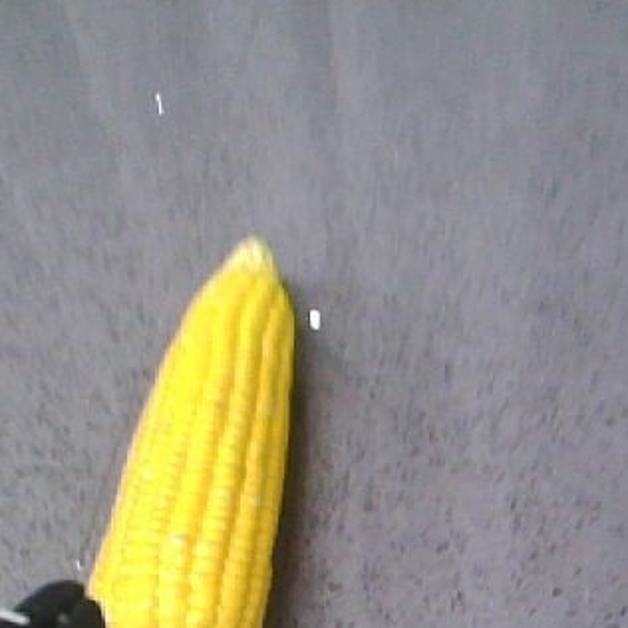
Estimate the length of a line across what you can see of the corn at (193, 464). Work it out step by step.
Physical span ≈ 4.6 cm
Edge pixels: (129, 453), (280, 480)
Span in pixels = sqrt((280 - 129)^2 + (480 - 453)^2) = 153 px
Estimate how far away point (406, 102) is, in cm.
50.1
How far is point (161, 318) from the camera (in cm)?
39.7
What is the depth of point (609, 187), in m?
0.447
